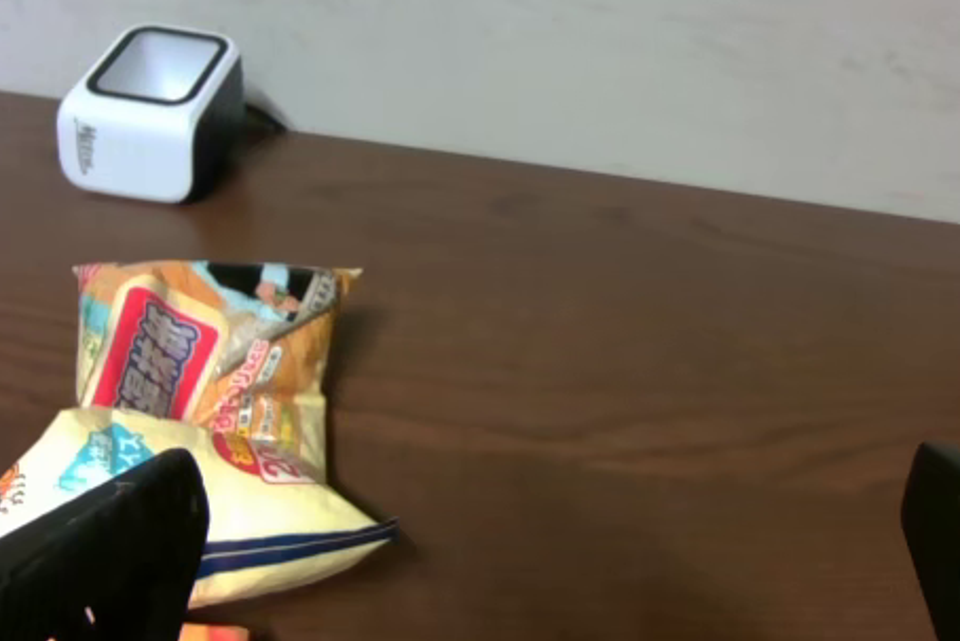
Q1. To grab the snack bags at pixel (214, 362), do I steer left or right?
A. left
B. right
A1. A. left

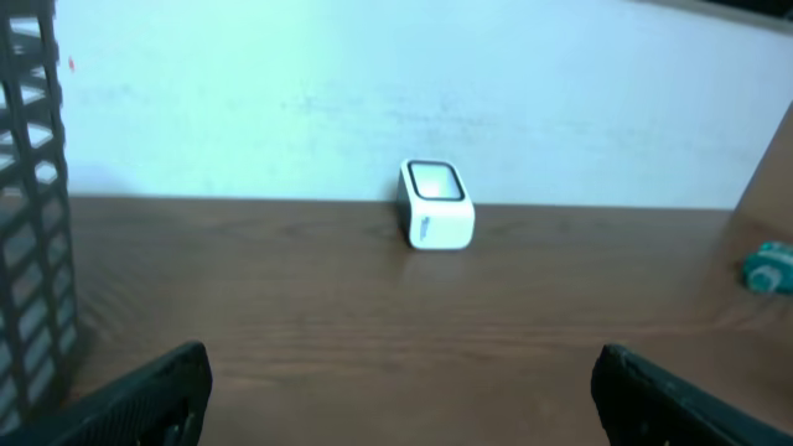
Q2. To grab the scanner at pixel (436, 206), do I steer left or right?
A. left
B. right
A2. B. right

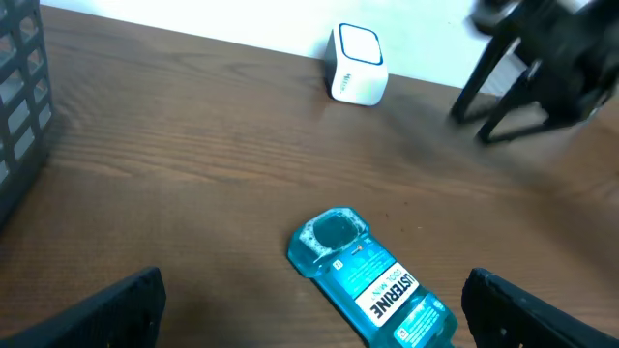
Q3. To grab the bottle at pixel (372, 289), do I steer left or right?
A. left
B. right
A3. B. right

